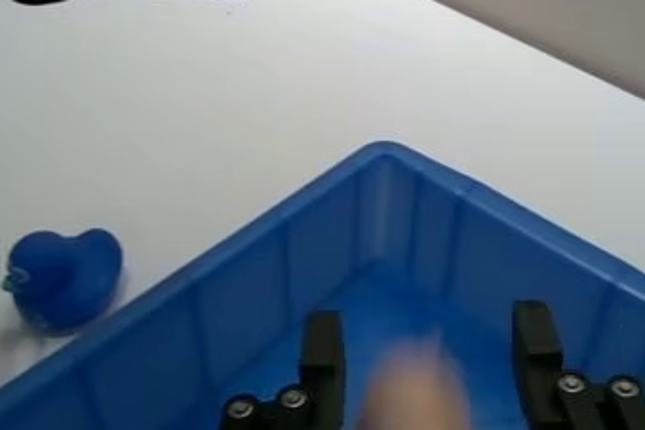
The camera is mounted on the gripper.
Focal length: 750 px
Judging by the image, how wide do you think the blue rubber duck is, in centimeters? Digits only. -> 4.9
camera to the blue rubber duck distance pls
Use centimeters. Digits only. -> 32.6
